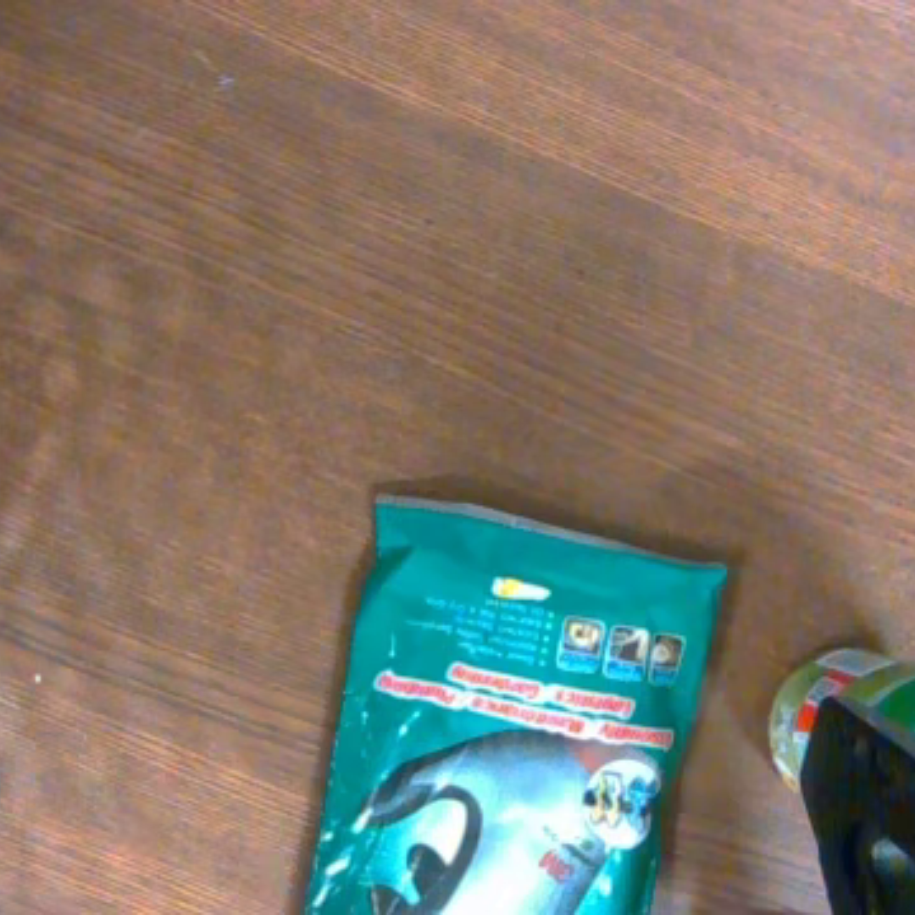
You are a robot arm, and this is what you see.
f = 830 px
Horizontally, the green packet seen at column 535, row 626 is offset from the gripper to the right.
Along where the gripper points, the separation between its tips and the green packet is 7.1 inches.
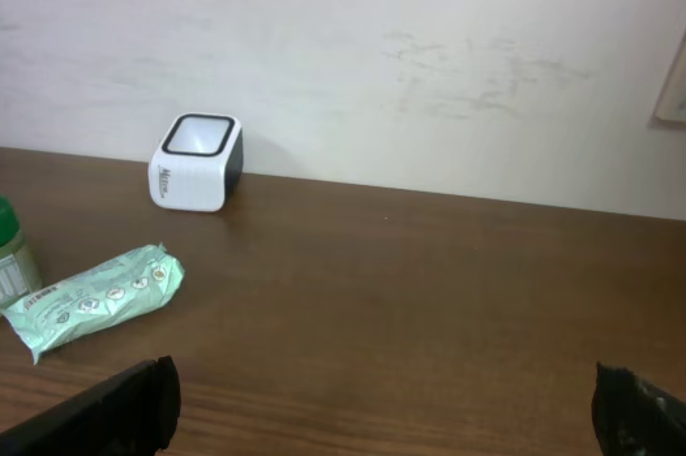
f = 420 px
Horizontally, the green packet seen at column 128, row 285 is offset from the gripper to the left.
Along where the gripper points, the separation between its tips and the green packet is 8.4 inches.
